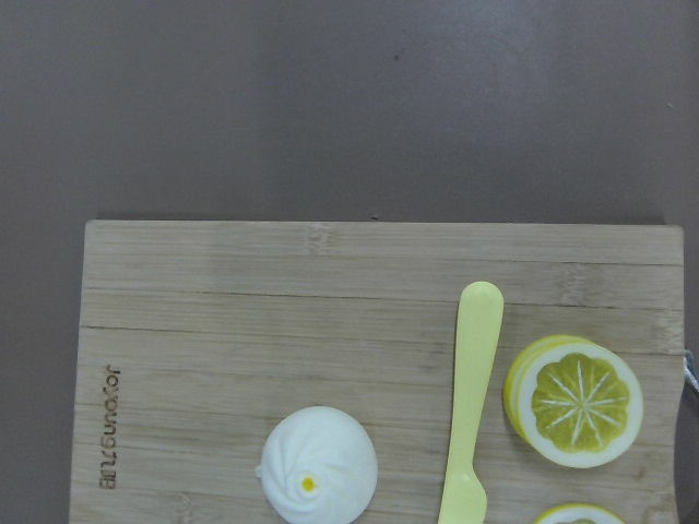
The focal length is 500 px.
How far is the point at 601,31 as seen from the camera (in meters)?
0.279

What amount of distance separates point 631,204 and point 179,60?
277mm

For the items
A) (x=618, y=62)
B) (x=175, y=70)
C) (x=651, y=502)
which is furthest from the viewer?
(x=175, y=70)

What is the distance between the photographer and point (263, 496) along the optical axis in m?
0.272

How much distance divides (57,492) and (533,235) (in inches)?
12.46

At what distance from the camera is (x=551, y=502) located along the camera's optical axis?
0.827 ft

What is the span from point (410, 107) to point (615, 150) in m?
0.115

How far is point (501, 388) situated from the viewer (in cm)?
25.7

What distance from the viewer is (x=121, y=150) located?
313mm

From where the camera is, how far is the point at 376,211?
0.290m

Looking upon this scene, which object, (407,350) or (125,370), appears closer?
(407,350)

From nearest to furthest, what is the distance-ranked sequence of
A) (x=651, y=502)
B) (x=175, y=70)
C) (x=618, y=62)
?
(x=651, y=502) < (x=618, y=62) < (x=175, y=70)

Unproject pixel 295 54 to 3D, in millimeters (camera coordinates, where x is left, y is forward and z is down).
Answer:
(32, 302, -124)

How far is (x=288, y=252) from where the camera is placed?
0.280 m

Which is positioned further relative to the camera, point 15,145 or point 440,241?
point 15,145

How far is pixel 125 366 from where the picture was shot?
28.8 cm

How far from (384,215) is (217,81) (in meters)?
0.132

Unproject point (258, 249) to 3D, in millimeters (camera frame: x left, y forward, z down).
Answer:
(51, 282, -6)

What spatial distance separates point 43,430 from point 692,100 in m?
0.421

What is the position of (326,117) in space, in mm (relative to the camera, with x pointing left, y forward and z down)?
(14, 297, -84)

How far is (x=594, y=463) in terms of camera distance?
0.236 meters

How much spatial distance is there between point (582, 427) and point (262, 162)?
0.727 feet

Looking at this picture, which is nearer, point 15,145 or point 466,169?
point 466,169
